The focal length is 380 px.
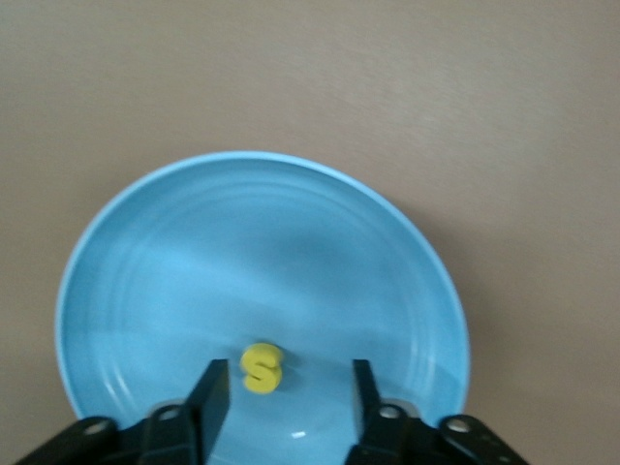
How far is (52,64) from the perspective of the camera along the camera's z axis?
182 mm

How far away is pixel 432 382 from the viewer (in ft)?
0.592

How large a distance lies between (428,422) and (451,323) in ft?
0.176

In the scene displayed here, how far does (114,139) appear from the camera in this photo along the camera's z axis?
0.615 ft

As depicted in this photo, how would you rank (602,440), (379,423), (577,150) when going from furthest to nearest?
1. (602,440)
2. (577,150)
3. (379,423)

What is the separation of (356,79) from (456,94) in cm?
4.6

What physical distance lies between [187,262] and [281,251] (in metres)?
0.049

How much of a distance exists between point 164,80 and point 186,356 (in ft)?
0.462

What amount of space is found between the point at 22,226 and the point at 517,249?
0.845 feet

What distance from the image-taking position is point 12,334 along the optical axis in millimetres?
217

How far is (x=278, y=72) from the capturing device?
0.173 metres

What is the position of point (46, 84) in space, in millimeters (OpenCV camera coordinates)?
(-132, -75, 185)

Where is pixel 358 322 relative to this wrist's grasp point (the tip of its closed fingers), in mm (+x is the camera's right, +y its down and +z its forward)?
(33, -19, 24)

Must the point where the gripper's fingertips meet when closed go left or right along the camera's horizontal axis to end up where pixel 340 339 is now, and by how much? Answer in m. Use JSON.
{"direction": "right", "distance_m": 0.024}

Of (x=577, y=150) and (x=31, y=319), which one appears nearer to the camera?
(x=577, y=150)

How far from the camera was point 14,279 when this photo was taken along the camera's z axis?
0.209 metres

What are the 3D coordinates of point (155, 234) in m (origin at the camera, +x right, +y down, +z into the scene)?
(-0.077, -0.001, 0.184)

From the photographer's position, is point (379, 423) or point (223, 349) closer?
point (379, 423)

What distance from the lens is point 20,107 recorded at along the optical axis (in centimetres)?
18.8

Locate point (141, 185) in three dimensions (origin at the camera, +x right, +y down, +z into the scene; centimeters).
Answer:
(-7.5, -2.2, 16.4)

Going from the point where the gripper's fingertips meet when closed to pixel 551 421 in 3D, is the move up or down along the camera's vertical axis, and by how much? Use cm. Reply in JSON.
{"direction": "down", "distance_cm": 3.5}

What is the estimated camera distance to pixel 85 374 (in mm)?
193

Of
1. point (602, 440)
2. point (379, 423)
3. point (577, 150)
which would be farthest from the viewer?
point (602, 440)

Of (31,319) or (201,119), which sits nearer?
(201,119)

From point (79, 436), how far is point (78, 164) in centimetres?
14.1

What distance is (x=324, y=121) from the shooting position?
0.578ft

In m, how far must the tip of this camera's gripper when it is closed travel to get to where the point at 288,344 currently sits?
0.031
